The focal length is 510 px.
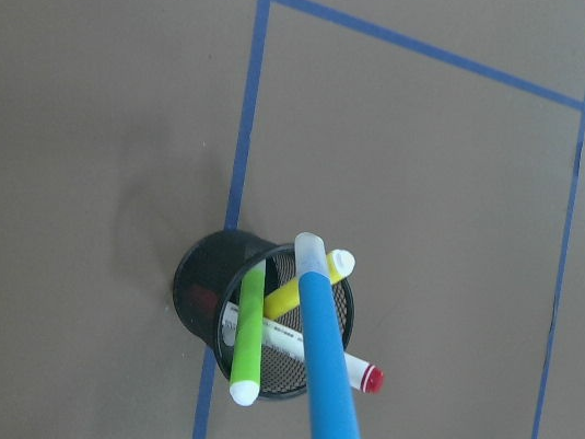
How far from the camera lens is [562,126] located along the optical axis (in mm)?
538

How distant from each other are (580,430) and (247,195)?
52.3 cm

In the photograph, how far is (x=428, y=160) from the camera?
1.495ft

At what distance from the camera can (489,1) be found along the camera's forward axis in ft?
1.54

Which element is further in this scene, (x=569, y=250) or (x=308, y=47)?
(x=569, y=250)

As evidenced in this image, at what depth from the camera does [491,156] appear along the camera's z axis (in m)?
0.49

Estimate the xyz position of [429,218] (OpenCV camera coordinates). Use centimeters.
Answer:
(12.5, -0.1, 46.3)

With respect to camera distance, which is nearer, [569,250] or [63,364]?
[63,364]

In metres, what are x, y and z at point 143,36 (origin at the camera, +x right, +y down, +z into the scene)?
(-0.098, -0.120, 0.332)

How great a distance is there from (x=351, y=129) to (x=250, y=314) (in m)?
0.18

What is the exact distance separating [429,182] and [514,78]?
0.488ft

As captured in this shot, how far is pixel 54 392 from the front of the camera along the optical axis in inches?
13.06

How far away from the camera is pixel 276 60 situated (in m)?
0.38

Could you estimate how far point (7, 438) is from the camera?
0.32m

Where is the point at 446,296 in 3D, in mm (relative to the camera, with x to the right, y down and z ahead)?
(147, 73, 484)

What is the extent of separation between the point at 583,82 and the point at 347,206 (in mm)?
333

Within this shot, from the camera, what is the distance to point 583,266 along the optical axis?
581mm

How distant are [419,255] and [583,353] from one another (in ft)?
0.96

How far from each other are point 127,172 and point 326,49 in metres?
0.18

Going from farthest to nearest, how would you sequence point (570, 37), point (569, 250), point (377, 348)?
point (569, 250)
point (570, 37)
point (377, 348)

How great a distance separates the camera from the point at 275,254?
0.29 metres

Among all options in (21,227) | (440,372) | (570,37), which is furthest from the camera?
(570,37)

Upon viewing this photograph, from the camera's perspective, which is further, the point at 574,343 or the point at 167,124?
the point at 574,343
